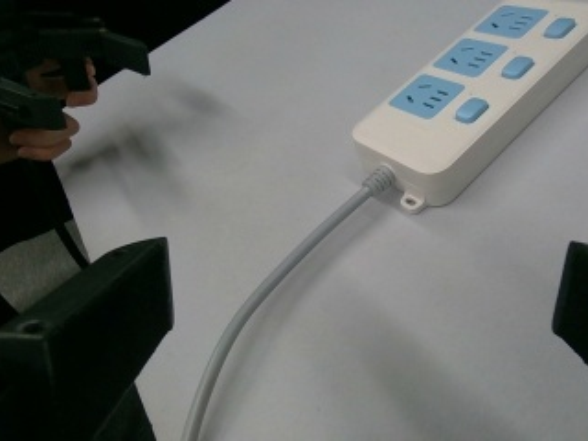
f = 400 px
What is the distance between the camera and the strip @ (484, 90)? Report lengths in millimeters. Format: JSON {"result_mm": 220}
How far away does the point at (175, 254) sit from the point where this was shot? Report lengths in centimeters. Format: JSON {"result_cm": 28.1}
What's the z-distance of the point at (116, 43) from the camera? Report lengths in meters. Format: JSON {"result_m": 0.325}
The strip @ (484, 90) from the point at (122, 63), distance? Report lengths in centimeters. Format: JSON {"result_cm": 28.0}
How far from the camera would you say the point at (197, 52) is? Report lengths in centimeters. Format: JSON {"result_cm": 49.2}
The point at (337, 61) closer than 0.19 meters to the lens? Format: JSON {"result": false}
